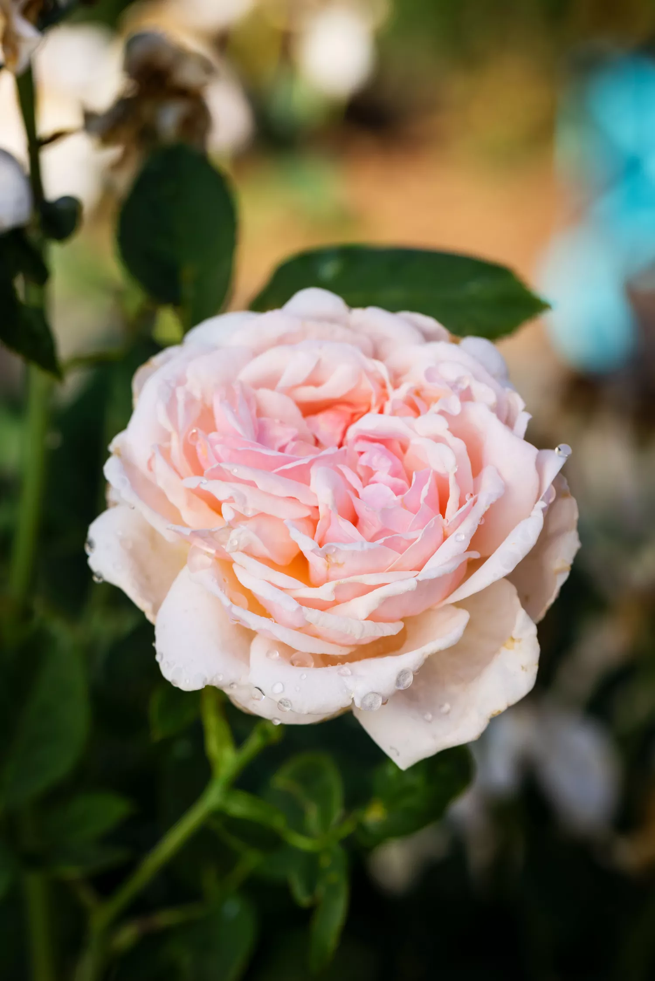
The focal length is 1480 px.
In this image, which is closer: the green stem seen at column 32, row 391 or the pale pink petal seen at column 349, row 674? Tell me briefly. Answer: Should be the pale pink petal.
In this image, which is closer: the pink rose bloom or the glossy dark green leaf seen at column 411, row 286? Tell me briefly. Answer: Should be the pink rose bloom.
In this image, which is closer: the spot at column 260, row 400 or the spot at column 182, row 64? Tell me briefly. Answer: Should be the spot at column 260, row 400.
